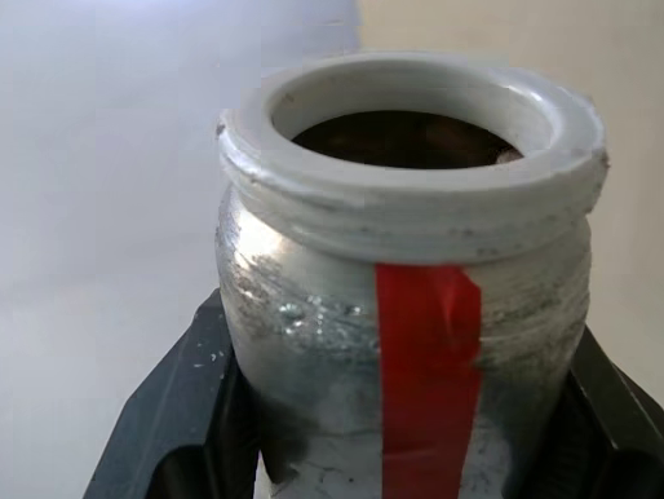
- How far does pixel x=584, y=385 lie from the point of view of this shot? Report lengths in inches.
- ~2.5 inches
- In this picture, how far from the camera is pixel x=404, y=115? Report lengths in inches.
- ~2.7 inches
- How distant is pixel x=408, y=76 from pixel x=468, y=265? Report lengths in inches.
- ~1.1 inches
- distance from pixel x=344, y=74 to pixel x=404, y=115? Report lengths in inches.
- ~0.4 inches
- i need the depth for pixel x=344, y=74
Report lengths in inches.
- ~2.5 inches
